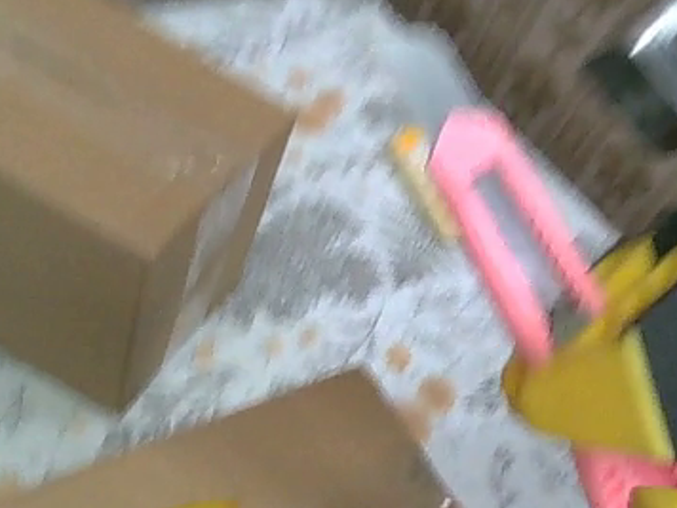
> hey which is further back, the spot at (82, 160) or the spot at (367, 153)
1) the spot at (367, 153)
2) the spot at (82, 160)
1
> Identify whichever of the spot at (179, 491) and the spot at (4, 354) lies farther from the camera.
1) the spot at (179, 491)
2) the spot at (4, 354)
2
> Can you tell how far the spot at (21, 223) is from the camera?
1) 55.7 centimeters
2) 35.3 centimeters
2
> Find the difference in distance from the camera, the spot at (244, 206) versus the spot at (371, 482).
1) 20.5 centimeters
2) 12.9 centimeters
2
